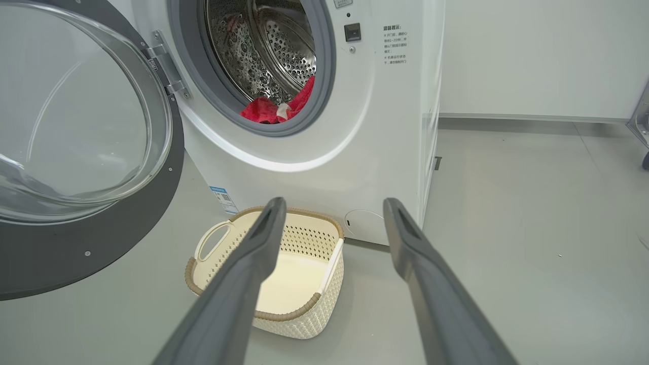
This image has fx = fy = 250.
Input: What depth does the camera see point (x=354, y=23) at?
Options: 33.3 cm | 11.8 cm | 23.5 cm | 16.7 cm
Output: 33.3 cm
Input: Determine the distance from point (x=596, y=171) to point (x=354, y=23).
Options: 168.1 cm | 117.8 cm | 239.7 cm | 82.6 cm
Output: 82.6 cm
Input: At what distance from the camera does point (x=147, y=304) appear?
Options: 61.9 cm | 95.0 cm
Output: 61.9 cm
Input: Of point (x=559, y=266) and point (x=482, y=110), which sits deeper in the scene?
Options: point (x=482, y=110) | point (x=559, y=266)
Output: point (x=482, y=110)
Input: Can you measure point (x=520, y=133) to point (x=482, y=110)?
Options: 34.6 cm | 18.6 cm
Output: 18.6 cm
